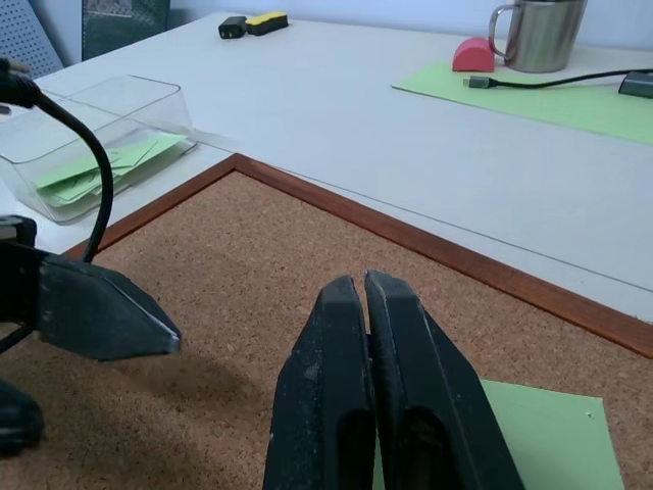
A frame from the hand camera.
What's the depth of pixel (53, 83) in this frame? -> It's about 58.7 cm away.
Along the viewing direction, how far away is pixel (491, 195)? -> The camera is 28.4 cm from pixel (491, 195).
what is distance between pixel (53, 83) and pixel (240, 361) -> Close to 60.9 cm.
